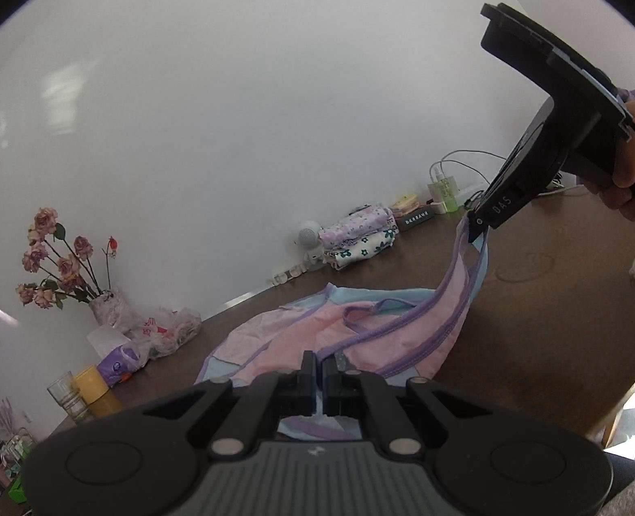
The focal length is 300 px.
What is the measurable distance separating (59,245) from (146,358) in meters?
0.630

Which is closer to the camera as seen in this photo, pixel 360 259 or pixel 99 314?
pixel 360 259

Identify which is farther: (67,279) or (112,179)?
(112,179)

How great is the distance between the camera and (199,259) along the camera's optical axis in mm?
863

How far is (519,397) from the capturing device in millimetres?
140

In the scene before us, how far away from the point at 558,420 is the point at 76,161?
50.91 inches

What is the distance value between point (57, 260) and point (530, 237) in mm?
1098

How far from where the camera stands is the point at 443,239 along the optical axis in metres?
0.527

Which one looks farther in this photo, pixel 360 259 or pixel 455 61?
pixel 455 61

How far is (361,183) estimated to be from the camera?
2.773ft

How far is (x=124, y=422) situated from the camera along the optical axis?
0.057 meters

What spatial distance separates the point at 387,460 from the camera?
52mm

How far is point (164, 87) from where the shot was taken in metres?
0.776

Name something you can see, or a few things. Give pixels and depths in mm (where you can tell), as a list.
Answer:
- dark brown wooden table (521, 318): 211 mm
- drinking glass (68, 399)
- yellow cup (94, 389): 570 mm
- crinkled plastic bag (167, 330): 736 mm

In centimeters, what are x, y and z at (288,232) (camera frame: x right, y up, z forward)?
(-8.2, 7.4, 86.0)

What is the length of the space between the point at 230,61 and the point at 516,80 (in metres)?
0.990

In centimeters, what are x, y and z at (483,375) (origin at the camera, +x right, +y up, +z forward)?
(11.6, -7.9, 17.7)

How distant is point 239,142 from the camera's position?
818mm
